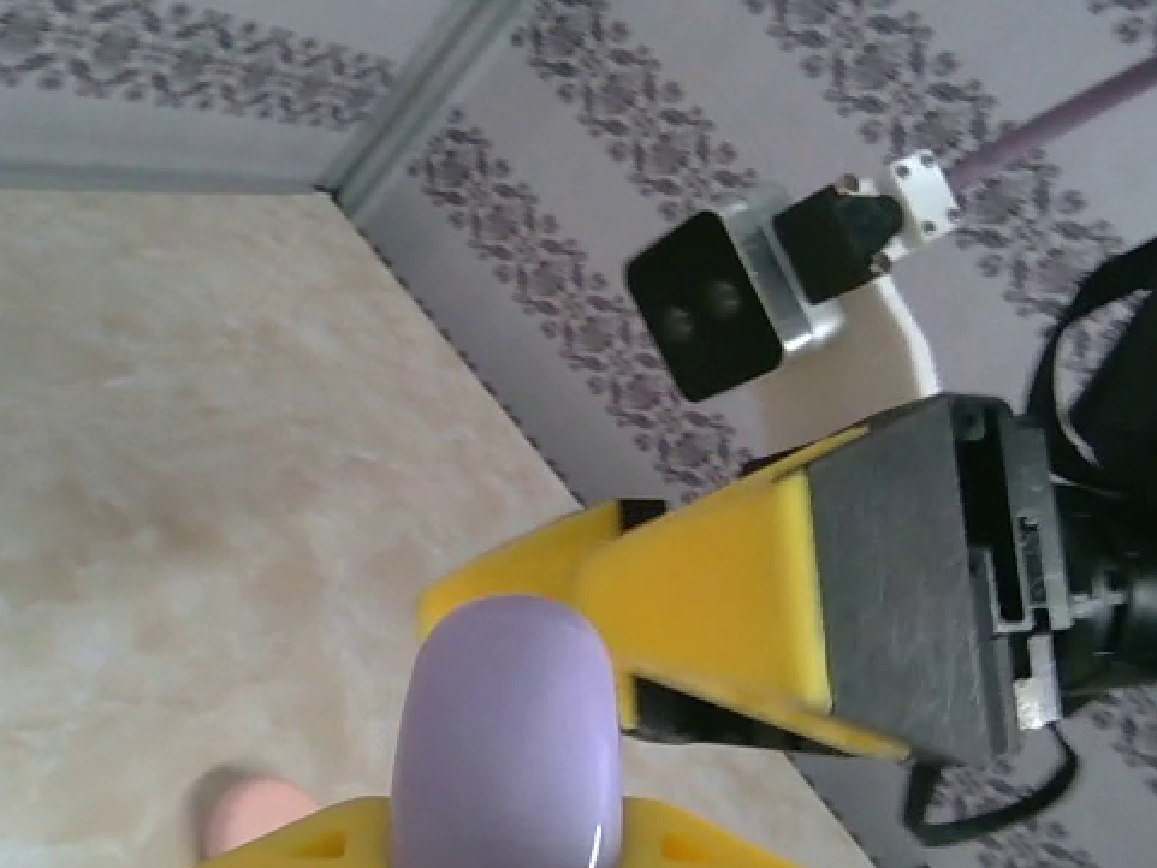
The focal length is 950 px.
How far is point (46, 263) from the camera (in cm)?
48.6
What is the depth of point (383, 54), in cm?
70.2
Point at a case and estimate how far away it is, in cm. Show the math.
Pixel: (503, 746)
Edges: (390, 837), (621, 837)
Apparent size = 621 - 390 = 231 px
Real size ≈ 1.8 cm
Depth = focal length × real size / apparent size = 950 × 1.8 / 231 = 7.4 cm
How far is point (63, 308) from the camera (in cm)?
47.5
